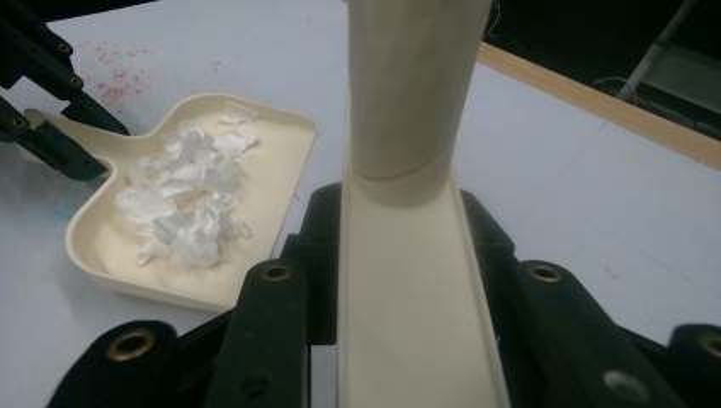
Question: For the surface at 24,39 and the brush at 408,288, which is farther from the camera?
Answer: The surface at 24,39 is more distant.

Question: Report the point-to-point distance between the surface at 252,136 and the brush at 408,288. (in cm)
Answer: About 25.8 cm, straight-line.

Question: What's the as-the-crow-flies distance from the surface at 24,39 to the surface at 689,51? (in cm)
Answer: 171.2 cm

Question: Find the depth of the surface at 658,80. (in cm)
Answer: 133.7 cm from the camera.

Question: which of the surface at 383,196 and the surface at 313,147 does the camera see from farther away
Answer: That would be the surface at 313,147.

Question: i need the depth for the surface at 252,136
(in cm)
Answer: It's about 30.2 cm away.

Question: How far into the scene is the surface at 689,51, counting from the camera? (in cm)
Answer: The depth is 124.0 cm.

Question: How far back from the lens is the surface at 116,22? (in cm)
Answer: The surface at 116,22 sits about 42.3 cm away.

